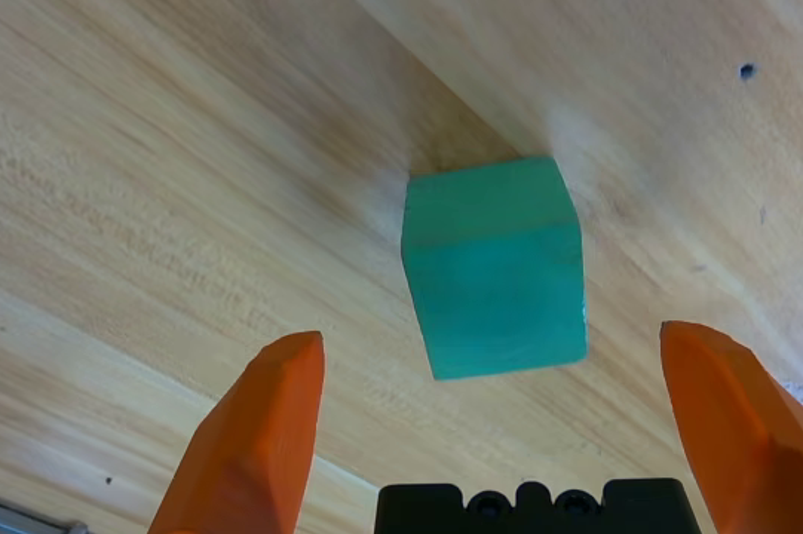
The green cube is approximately 40 mm in width.
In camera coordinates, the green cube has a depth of 131 mm.
